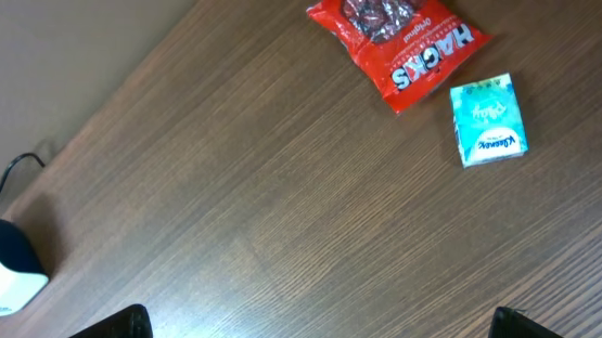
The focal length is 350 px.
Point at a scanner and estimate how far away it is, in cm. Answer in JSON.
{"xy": [2, 275], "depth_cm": 43.4}
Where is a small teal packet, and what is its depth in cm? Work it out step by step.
Position in the image: (487, 119)
Endpoints: (479, 81), (495, 159)
Size in pixels = √((495 − 479)² + (159 − 81)²) = 80 px
Actual size ≈ 7.4 cm
Depth = focal length × actual size ÷ size in pixels = 350 × 7.4 ÷ 80 = 32.4 cm
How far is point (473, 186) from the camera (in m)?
0.338
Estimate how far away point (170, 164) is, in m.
0.450
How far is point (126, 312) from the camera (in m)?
0.085
